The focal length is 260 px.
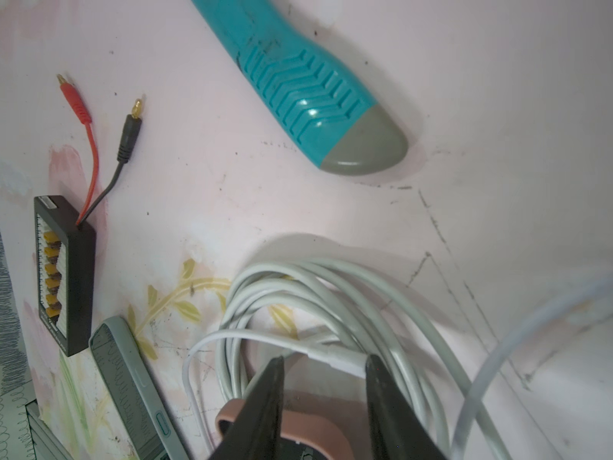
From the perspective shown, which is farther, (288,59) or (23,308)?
(23,308)

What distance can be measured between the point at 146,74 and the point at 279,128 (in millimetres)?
110

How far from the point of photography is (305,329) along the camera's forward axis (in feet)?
0.46

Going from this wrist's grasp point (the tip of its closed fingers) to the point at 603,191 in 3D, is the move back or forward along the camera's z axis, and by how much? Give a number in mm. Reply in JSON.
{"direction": "back", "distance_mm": 23}

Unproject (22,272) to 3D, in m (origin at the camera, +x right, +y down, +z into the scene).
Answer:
(-0.385, 0.054, 0.375)

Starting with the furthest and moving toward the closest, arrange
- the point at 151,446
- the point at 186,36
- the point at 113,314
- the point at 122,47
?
the point at 113,314 > the point at 151,446 > the point at 122,47 > the point at 186,36

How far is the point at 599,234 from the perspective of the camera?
0.247 ft

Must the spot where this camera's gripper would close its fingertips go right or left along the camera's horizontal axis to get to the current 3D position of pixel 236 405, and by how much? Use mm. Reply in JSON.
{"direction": "left", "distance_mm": 41}

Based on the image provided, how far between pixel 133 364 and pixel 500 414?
0.26m

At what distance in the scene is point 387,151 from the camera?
91 millimetres

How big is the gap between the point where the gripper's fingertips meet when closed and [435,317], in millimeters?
51

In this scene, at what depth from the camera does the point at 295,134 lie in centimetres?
10.6

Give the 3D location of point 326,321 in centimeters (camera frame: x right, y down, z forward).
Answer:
(0.9, 3.9, 11.8)

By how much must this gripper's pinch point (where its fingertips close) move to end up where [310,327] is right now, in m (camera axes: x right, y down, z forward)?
(-0.004, 0.000, 0.043)

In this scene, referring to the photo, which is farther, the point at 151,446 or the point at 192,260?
the point at 151,446

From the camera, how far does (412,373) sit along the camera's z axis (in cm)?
10.6

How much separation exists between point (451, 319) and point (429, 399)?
3.3cm

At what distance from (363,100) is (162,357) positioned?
24.0cm

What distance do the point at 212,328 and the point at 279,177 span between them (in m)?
0.11

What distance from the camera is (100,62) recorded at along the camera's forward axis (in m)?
0.19

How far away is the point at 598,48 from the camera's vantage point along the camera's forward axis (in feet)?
0.22

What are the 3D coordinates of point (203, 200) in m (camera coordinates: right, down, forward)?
(-0.063, -0.018, 0.164)

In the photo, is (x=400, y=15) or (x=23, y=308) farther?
(x=23, y=308)

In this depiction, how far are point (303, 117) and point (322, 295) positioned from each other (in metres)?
0.07

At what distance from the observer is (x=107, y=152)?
0.691 feet

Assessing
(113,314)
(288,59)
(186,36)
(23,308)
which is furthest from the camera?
(23,308)

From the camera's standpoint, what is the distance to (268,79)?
0.354 ft
